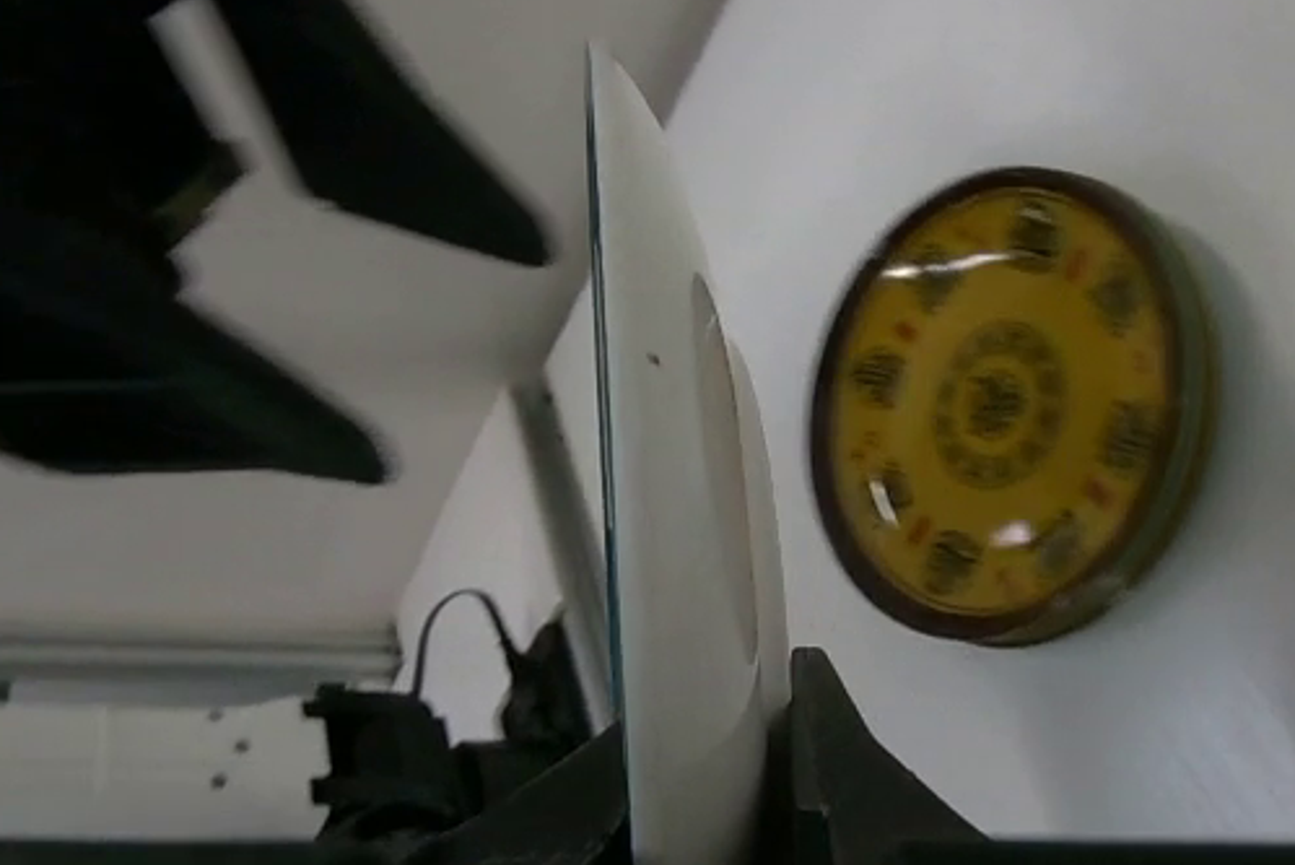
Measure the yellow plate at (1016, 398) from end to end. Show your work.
Physical size ≈ 14.7 cm
Edge pixels: (974, 641), (1052, 172)
Size in pixels = sqrt((1052 - 974)^2 + (641 - 172)^2) = 475 px
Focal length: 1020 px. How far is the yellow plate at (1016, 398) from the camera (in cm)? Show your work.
Distance from the camera = focal length * physical size / size in pixels = 1020 * 14.7 / 475 = 31.6 cm
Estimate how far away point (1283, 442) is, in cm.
27.6
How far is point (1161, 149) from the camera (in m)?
0.316
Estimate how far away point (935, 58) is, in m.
0.404
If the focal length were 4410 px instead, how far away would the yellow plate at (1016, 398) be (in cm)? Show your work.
Distance from the camera = focal length * physical size / size in pixels = 4410 * 14.7 / 475 = 136.5 cm
